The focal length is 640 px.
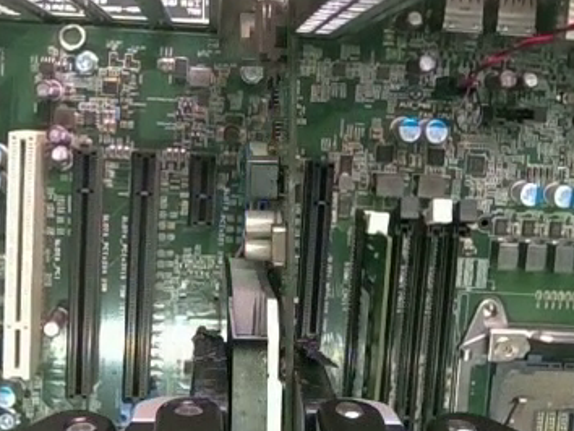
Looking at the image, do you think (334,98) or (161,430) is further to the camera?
(334,98)

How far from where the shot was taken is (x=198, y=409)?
110mm

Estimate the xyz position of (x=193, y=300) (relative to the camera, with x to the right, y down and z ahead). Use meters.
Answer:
(-0.034, 0.031, 0.234)

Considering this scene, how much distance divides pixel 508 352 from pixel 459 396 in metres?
0.024

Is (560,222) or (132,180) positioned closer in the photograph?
(132,180)

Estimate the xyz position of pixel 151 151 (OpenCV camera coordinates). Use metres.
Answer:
(-0.048, -0.022, 0.220)

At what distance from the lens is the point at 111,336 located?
0.760 ft

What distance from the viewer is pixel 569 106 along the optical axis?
239mm

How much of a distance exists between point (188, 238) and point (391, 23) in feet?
0.347

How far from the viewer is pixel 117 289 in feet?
0.754

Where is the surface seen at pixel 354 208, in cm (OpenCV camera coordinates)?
(2.4, -0.3, 23.6)

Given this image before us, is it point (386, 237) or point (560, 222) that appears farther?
point (560, 222)

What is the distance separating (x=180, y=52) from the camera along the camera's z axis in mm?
220

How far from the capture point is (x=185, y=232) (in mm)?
230

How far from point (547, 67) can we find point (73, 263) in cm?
18.5

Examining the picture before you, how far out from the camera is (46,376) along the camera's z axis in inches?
9.11

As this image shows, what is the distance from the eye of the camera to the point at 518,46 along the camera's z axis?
19.6 centimetres

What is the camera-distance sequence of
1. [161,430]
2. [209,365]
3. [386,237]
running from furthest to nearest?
1. [386,237]
2. [209,365]
3. [161,430]

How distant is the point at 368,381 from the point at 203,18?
0.144 meters

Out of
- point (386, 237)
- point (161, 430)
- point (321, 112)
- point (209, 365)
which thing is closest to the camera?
point (161, 430)

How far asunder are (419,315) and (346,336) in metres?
0.028

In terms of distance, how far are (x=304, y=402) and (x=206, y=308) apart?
0.385 feet

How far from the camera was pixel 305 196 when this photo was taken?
0.230 metres
